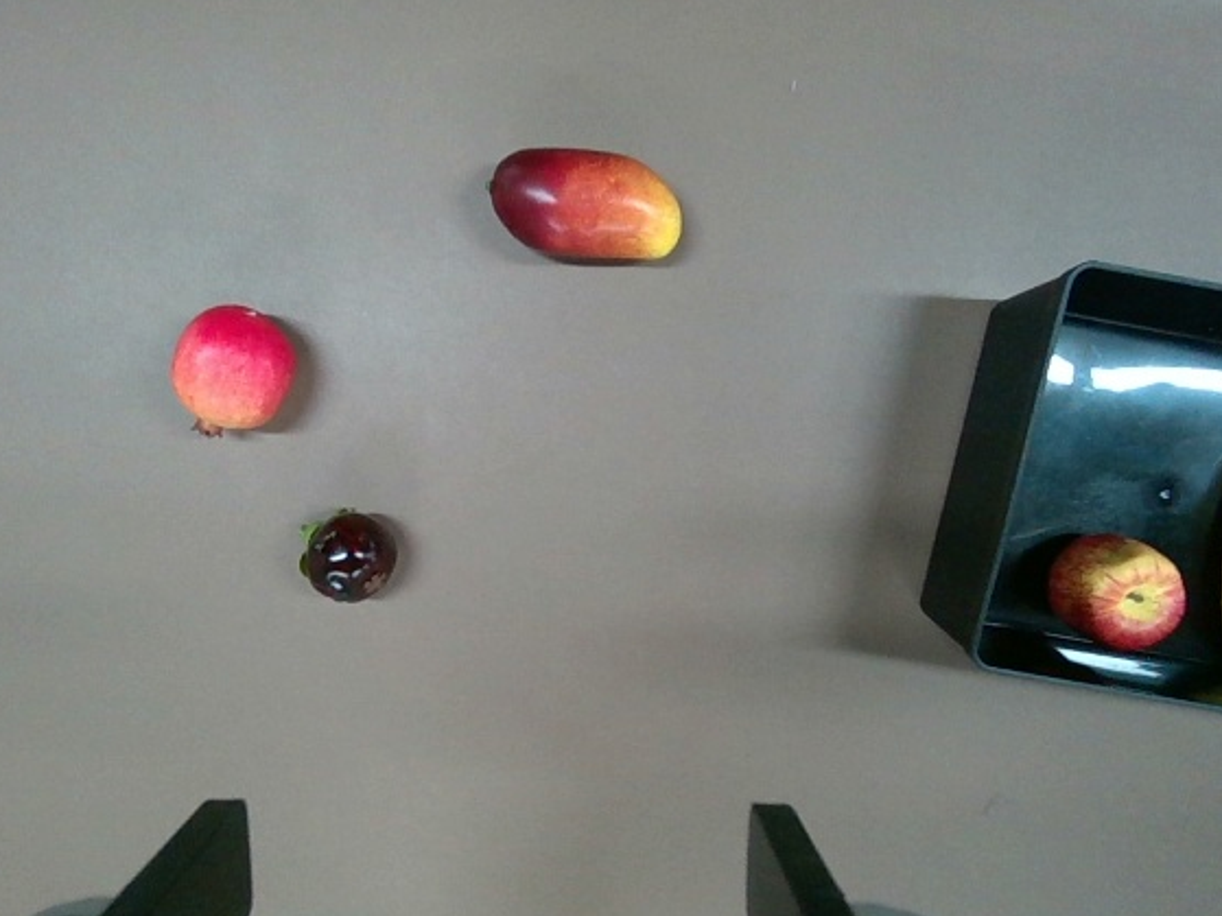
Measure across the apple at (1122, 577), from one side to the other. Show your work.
Real size ≈ 6.7 cm
Opposite edges: (1093, 637), (1140, 544)
Size in the image = √((1140 − 1093)² + (637 − 544)²) = 104 px
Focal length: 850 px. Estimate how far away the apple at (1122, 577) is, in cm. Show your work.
Distance = focal length × real size ÷ size in the image = 850 × 6.7 ÷ 104 = 54.8 cm
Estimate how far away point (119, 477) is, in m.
0.60
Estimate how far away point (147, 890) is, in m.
0.12
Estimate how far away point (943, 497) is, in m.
0.59
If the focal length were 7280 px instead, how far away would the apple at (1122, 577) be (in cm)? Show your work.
Distance = focal length × real size ÷ size in the image = 7280 × 6.7 ÷ 104 = 469.0 cm
